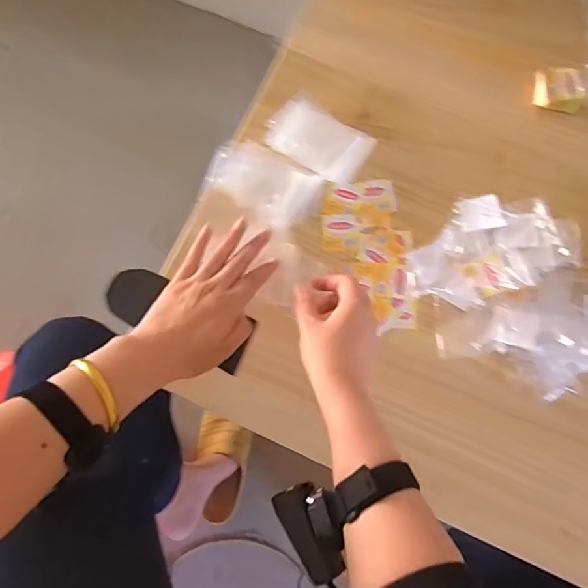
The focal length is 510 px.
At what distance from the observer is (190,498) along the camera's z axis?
2.752 ft

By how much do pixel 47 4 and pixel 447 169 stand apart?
1255 mm

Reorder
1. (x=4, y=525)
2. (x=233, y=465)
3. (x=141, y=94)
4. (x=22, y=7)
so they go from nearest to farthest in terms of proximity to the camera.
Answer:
(x=4, y=525), (x=233, y=465), (x=22, y=7), (x=141, y=94)

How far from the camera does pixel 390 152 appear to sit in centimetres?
65.9

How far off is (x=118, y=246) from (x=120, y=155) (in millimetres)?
273

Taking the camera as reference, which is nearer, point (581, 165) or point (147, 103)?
point (581, 165)

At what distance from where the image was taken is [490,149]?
66.3 cm

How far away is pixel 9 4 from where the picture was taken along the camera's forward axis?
51.58 inches

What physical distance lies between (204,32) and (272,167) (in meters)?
1.19

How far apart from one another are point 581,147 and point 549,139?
0.04 meters

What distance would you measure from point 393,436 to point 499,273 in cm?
28.6

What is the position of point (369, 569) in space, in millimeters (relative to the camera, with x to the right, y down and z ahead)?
(50, 181, 336)

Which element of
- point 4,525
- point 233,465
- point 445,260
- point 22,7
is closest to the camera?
point 4,525

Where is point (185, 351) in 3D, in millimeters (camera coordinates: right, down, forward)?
(-97, 52, 455)

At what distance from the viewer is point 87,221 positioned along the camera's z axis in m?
1.49

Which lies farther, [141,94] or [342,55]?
[141,94]

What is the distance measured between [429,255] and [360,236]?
0.08 meters

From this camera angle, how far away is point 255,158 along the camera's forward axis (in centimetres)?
58.5

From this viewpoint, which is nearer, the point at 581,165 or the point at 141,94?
the point at 581,165

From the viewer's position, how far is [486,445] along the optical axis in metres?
0.65

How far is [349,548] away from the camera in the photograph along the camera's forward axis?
1.176 ft

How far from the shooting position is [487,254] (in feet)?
1.81

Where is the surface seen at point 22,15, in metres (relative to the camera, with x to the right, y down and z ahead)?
(-0.704, -0.722, 1.321)
